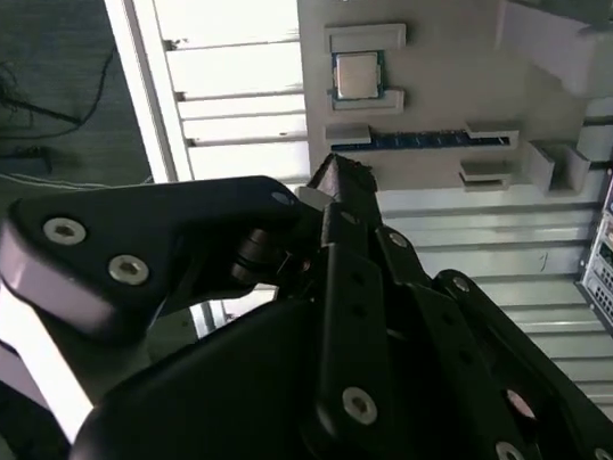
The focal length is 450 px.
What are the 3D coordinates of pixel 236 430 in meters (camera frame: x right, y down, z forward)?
(-0.009, 0.027, 0.062)

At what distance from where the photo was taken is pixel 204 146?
0.387 meters

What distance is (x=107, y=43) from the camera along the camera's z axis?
1.123 meters

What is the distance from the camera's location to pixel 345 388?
67 mm

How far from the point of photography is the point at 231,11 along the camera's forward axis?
0.325m

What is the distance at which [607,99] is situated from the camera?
344 millimetres

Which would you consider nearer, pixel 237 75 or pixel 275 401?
pixel 275 401

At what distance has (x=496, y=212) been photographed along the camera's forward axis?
1.326 ft

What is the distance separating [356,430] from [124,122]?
1323mm

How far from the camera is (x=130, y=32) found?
0.334m

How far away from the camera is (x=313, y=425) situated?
0.063 m

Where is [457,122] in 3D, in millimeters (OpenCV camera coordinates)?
(119, -85, 353)

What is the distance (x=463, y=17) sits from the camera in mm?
311

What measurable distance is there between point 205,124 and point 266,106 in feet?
0.177

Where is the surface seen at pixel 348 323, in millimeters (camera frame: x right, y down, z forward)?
(7, 16, 80)

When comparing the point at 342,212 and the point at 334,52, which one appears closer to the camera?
the point at 342,212

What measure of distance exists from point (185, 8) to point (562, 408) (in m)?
0.337

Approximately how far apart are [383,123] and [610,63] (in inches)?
7.00

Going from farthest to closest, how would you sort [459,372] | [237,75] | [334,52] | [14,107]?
[14,107]
[237,75]
[334,52]
[459,372]

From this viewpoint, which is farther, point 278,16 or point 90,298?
point 278,16

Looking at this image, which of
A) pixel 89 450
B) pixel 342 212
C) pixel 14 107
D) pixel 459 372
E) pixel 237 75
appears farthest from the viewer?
pixel 14 107

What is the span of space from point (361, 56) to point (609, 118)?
20.7 centimetres
